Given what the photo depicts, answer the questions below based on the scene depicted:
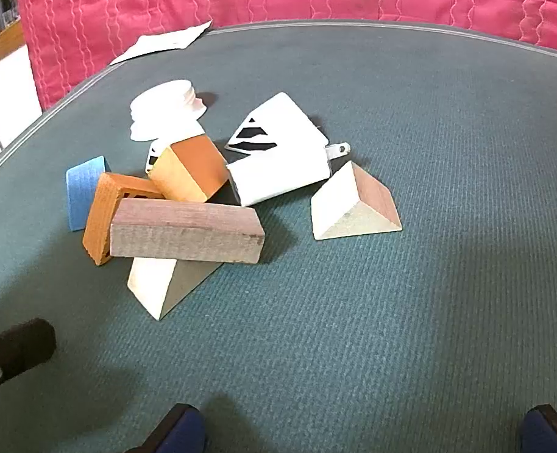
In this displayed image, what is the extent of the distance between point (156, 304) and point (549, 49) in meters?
0.550

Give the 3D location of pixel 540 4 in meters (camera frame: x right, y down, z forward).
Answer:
(0.320, -0.329, 0.357)

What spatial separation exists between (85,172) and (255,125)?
0.103 m

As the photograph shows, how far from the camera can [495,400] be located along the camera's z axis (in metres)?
0.096

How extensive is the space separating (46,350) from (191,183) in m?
0.098

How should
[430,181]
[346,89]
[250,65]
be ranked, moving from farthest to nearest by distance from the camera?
[250,65]
[346,89]
[430,181]

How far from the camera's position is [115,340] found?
141mm

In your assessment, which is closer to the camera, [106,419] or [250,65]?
[106,419]

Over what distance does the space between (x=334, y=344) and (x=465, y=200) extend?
100 mm

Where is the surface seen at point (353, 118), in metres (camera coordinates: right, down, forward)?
(0.046, -0.073, 0.241)

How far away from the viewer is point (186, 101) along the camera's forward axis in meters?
0.270

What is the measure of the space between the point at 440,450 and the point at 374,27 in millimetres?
484

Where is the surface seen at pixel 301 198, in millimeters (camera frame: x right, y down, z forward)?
(11, -14, 184)

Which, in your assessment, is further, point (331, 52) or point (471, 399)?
point (331, 52)

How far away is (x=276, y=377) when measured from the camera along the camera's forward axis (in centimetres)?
11.8

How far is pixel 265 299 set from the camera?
14.3 centimetres

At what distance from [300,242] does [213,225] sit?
4.0 centimetres

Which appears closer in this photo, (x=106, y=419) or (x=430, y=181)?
(x=106, y=419)

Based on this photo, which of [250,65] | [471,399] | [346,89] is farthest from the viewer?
[250,65]

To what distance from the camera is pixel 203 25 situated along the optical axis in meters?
0.536

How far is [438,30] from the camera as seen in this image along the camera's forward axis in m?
0.420

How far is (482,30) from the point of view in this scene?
1.377 ft

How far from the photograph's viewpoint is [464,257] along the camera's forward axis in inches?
5.57
